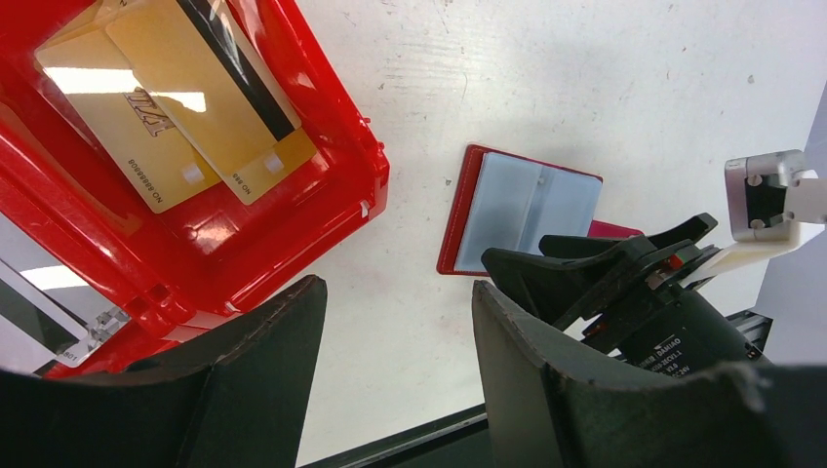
**Could the gripper sweep through the whole left half of the photo and hit the gold card at [165, 168]?**
yes

**Turn this photo upside down. Is the gold card at [165, 168] then to the right or left of the gripper?**
right

